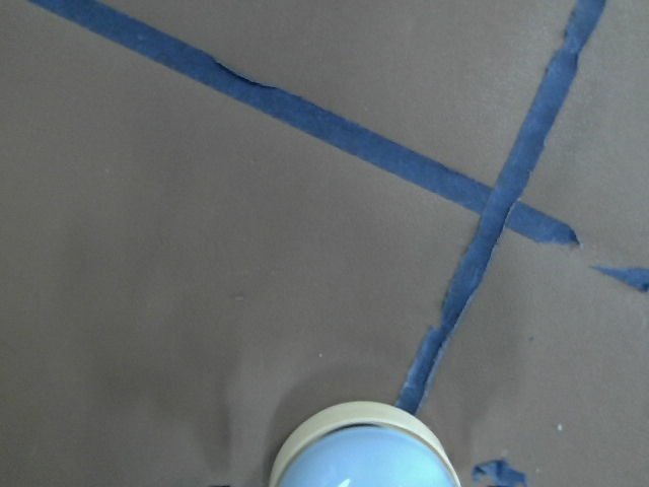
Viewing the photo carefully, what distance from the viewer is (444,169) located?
0.162 metres

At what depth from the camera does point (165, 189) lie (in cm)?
16.1

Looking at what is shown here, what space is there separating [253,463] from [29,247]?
0.106 m

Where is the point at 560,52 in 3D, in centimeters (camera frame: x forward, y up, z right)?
(16.2, 6.7, 8.1)

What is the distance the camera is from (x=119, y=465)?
16.2 centimetres

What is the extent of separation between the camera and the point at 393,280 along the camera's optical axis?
0.533 feet

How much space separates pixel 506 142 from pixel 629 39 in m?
0.056

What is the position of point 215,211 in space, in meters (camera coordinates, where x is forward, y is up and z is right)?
(0.161, 0.012, -0.037)

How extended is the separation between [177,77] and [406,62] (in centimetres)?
7.8

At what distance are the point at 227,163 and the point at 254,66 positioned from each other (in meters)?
0.034

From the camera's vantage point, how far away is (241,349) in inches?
6.37

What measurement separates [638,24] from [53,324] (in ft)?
0.743

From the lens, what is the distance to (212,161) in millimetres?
161

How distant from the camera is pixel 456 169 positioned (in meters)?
0.162

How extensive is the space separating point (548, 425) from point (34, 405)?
177 mm

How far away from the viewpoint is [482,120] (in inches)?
6.38

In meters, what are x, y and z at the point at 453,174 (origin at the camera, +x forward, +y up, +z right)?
(0.162, 0.025, 0.044)

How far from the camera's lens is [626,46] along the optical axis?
16.3 cm
